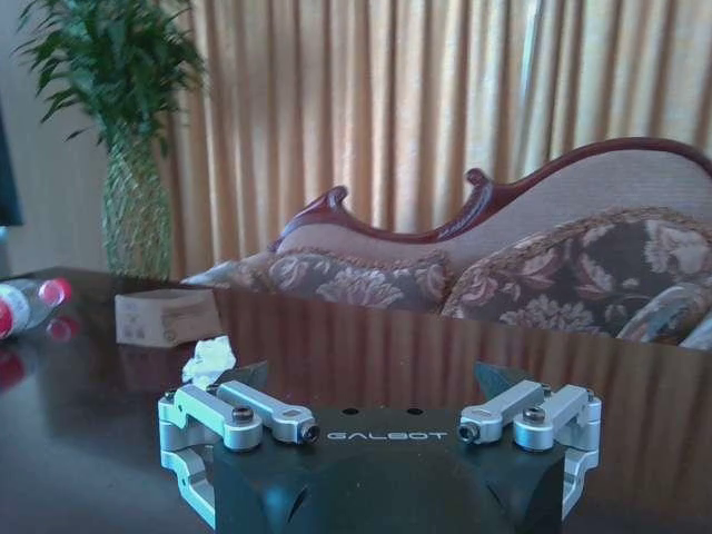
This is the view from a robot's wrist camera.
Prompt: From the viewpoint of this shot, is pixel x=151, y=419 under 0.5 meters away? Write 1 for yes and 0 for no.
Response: 1

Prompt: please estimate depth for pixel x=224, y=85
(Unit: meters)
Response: 2.48

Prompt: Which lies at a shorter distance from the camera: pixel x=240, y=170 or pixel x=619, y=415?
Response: pixel x=619, y=415

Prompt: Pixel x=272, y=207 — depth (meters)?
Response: 2.58

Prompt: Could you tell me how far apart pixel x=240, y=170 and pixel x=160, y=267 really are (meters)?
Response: 0.76

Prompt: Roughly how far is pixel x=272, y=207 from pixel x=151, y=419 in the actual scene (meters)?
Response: 2.31

